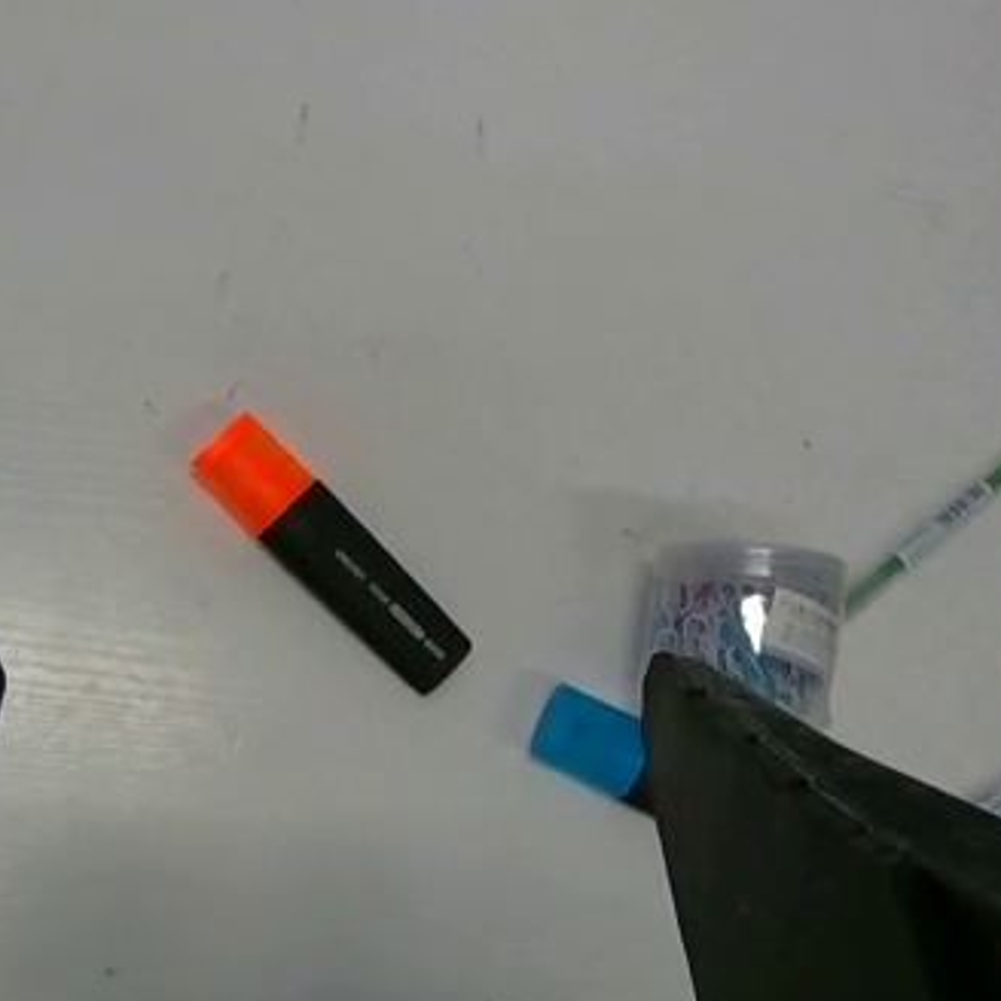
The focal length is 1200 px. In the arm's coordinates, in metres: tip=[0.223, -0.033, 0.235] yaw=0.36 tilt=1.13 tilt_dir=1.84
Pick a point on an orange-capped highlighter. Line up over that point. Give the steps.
Orange-capped highlighter: pixel (282, 505)
Where the gripper would land: (197, 768)
Gap right in the image ~ 0.021 m
Gap up in the image ~ 0.080 m
Image right, in the arm's axes = (cos(yaw), sin(yaw)) = (cos(0.36), sin(0.36)) = (0.936, 0.352)
Image up, in the arm's axes = (-sin(yaw), cos(yaw)) = (-0.352, 0.936)
Move = gap right * image right + gap up * image up = 0.021 * (0.936, 0.352) + 0.080 * (-0.352, 0.936) = (-0.009, 0.082) m
Target = tip + move = (0.223, -0.033) + (-0.009, 0.082) = (0.214, 0.049) m
Distance to move = sqrt((-0.009)**2 + 0.082**2) = 0.082 m
Lined up already (within 0.02 m)? 0.082 >= 0.02, so no
